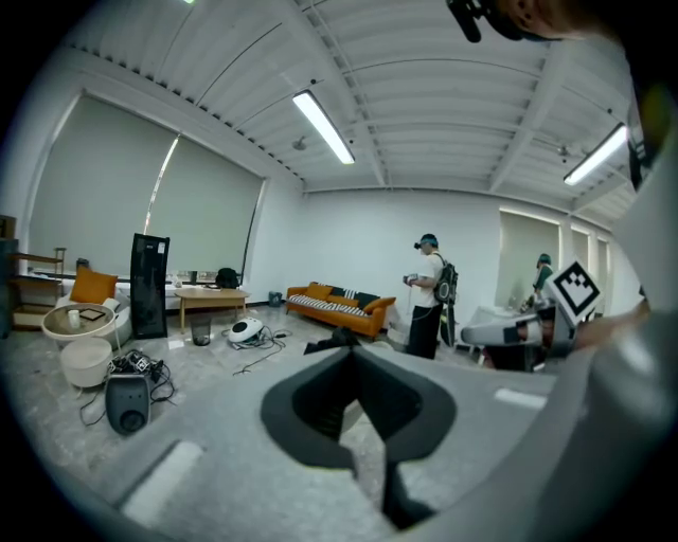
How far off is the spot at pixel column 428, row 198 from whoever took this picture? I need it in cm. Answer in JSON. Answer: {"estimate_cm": 249.2}
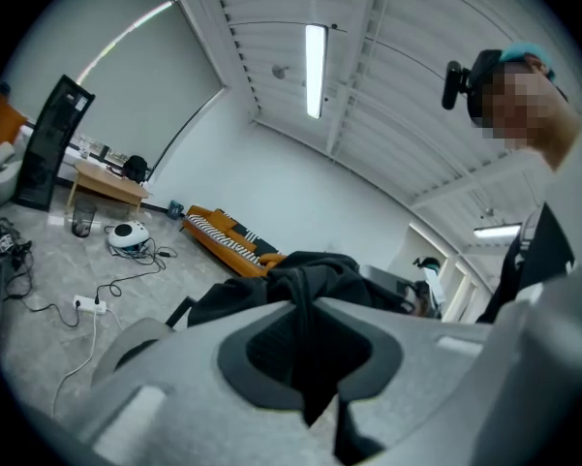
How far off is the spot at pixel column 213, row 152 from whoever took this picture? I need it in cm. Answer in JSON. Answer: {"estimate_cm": 246.4}
